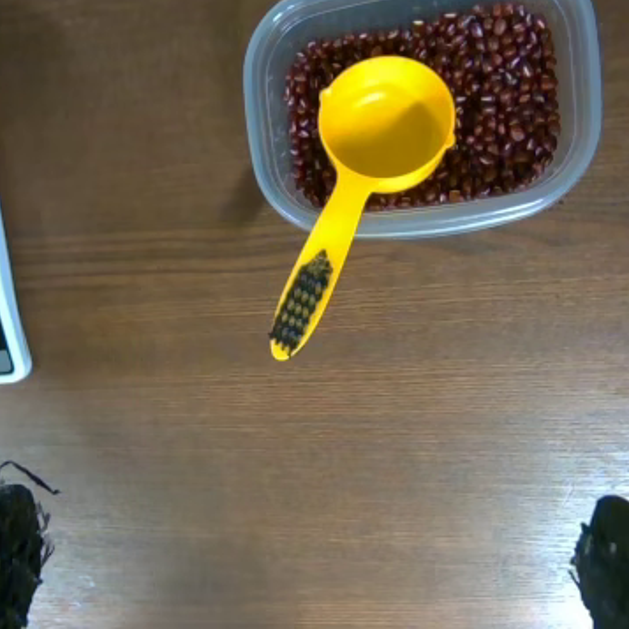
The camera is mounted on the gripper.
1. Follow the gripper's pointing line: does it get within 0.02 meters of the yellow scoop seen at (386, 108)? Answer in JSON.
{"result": false}
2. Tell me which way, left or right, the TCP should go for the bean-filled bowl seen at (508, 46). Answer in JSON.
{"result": "right"}
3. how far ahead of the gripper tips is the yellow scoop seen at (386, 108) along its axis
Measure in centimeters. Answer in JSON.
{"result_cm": 22.6}
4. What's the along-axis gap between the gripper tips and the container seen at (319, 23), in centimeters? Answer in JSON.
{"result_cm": 24.2}
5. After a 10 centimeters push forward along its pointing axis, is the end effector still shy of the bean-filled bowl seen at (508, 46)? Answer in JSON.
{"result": true}
